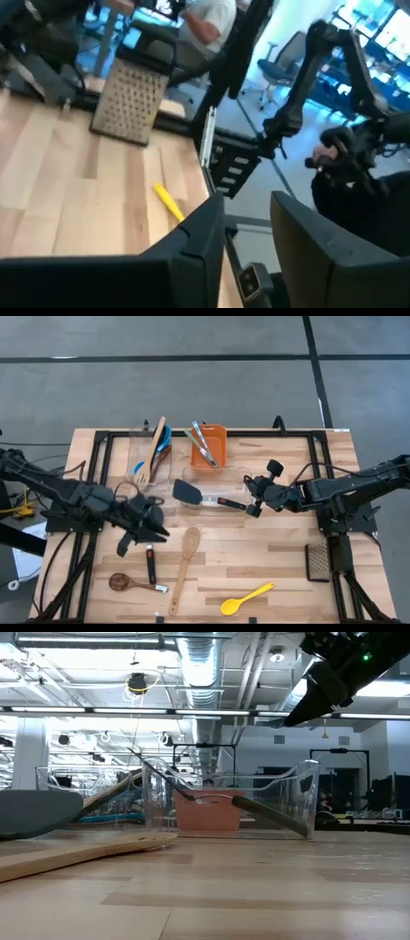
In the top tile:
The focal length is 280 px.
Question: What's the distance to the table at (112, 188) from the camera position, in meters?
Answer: 0.502 meters

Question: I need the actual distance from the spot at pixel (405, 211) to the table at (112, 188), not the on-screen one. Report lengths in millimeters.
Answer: 544 millimeters

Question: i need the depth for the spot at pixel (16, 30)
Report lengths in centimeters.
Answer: 29.2 centimeters

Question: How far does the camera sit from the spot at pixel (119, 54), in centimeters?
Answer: 52.5 centimeters

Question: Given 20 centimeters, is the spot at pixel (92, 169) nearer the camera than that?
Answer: no

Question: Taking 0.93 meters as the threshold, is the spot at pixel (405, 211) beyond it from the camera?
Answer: no

